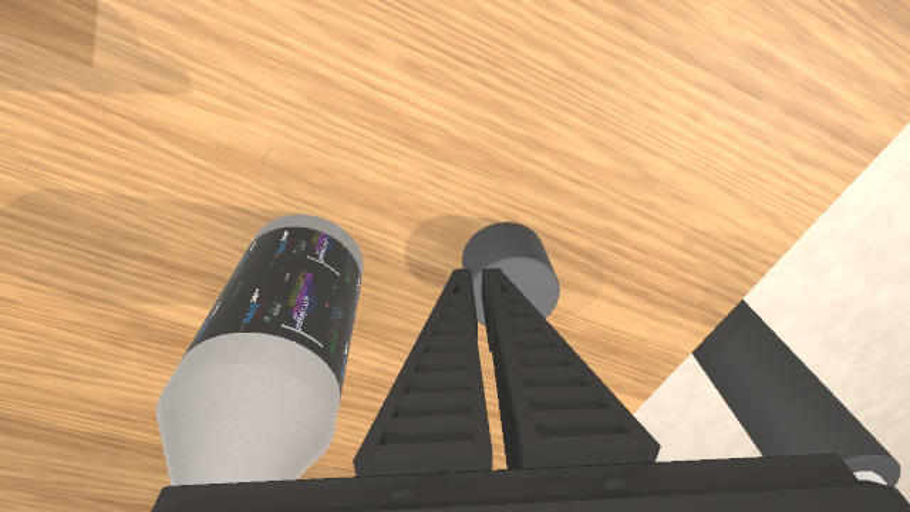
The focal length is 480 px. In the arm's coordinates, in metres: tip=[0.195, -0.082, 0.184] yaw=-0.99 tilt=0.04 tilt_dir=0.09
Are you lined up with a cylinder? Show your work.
Cylinder: at (515, 260)
Going straight down, the gripper lands at: (450, 136)
Error right in the image ≈ 0.030 m
Error up in the image ≈ -0.054 m
Image right, in the arm's axes = (cos(yaw), sin(yaw)) = (cos(-0.99), sin(-0.99)) = (0.549, -0.836)
Image up, in the arm's axes = (-sin(yaw), cos(yaw)) = (0.836, 0.549)
Move = error right × image right + error up × image up = 0.030 × (0.549, -0.836) + (-0.054) × (0.836, 0.549) = (-0.029, -0.055) m
New position = tip + move = (0.195, -0.082) + (-0.029, -0.055) = (0.166, -0.137) m
Distance to move = √((-0.029)² + (-0.055)²) = 0.062 m
Lined up (within 0.02 m)? 0.062 ≥ 0.02, so no
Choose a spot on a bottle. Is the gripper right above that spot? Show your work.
Bottle: at (266, 360)
Going straight down, the gripper lands at: (450, 136)
Error right in the image ≈ -0.075 m
Error up in the image ≈ -0.045 m
Image right, in the arm's axes = (cos(yaw), sin(yaw)) = (cos(-0.99), sin(-0.99)) = (0.549, -0.836)
Image up, in the arm's axes = (-sin(yaw), cos(yaw)) = (0.836, 0.549)
Move = error right × image right + error up × image up = -0.075 × (0.549, -0.836) + (-0.045) × (0.836, 0.549) = (-0.079, 0.038) m
New position = tip + move = (0.195, -0.082) + (-0.079, 0.038) = (0.116, -0.044) m
Distance to move = √((-0.079)² + 0.038²) = 0.088 m
Lined up (within 0.02 m)? 0.088 ≥ 0.02, so no
